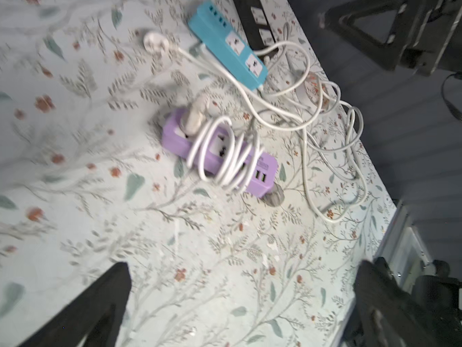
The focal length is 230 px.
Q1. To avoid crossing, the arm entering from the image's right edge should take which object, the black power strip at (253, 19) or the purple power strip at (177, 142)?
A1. The black power strip

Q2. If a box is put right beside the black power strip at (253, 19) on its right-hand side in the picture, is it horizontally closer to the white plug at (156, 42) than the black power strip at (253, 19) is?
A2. No

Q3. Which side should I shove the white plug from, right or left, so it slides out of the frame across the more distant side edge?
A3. Left

